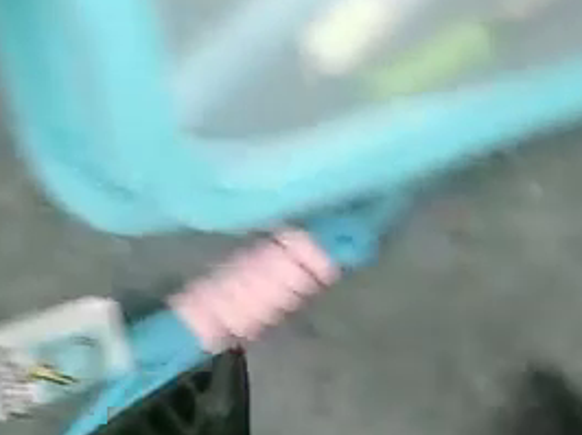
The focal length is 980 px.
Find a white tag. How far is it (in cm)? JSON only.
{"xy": [22, 363], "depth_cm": 20.8}
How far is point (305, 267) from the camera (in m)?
0.216
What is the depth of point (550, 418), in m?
0.119
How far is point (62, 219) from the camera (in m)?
0.209
